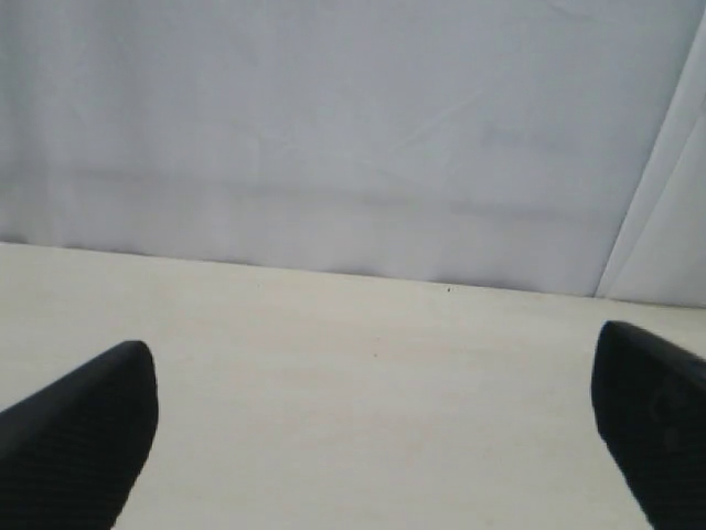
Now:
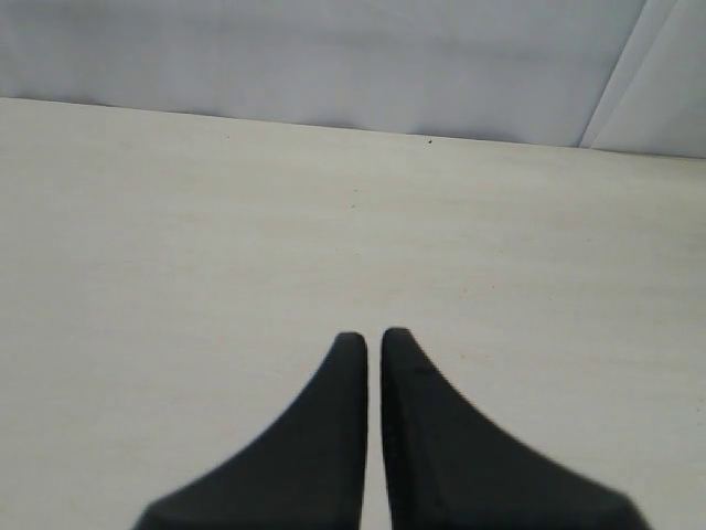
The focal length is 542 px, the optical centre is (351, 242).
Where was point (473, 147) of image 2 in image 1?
[491, 296]
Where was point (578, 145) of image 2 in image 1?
[594, 295]
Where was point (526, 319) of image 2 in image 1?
[553, 483]
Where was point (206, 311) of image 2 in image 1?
[229, 468]
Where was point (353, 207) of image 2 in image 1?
[375, 356]
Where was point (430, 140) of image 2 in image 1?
[449, 288]
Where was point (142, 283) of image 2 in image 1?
[168, 436]
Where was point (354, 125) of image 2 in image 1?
[376, 273]
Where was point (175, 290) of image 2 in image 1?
[200, 445]
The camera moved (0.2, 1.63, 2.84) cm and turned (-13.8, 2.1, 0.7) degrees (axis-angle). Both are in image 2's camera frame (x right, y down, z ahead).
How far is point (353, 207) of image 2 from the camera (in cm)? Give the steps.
Match in image 1: (375, 356)
Lens distortion: small
With the camera's turn undone = (375, 356) rotated by (13.8, -2.1, -0.7) degrees = (355, 224)
Shift in y = 224 - 207 = 17 px
Pixels from centre = 224 - 242 = -18 px
Depth = (focal length * move down - pixels from centre * move ahead) / shift = (542 * 1.63 - (-18) * 2.84) / 17 = (883.46 - (-51.12)) / 17 = 934.58 / 17 = 55.0 cm
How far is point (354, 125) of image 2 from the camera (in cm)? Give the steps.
Match in image 1: (376, 273)
Lens distortion: small
With the camera's turn undone = (376, 273) rotated by (13.8, -2.1, -0.7) degrees = (356, 141)
Shift in y = 141 - 125 = 16 px
Pixels from centre = 141 - 242 = -101 px
Depth = (focal length * move down - pixels from centre * move ahead) / shift = (542 * 1.63 - (-101) * 2.84) / 16 = (883.46 - (-286.84)) / 16 = 1170.3 / 16 = 73.1 cm
